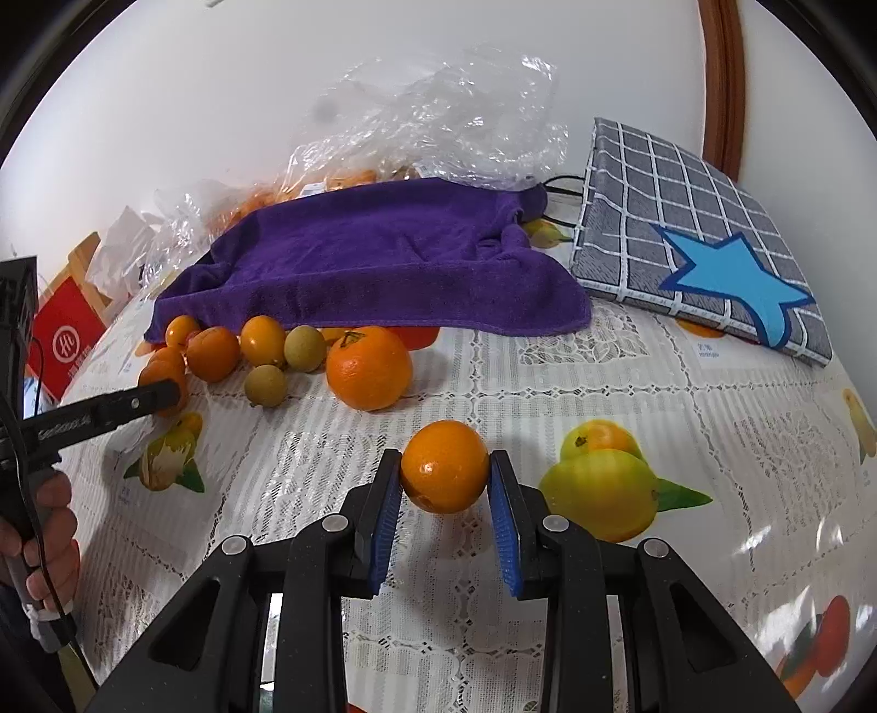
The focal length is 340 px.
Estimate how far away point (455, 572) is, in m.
0.11
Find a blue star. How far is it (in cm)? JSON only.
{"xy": [726, 268], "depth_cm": 19.1}
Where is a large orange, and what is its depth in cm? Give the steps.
Location: (370, 369)
Endpoints: (338, 397), (400, 339)
Span in the image = sqrt((400 - 338)^2 + (397 - 339)^2) = 85 px
Real span ≈ 4.1 cm
Distance from the camera = focal length * real span / span in the image = 340 * 4.1 / 85 = 16.4 cm
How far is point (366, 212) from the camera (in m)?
0.35
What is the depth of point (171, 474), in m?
0.15
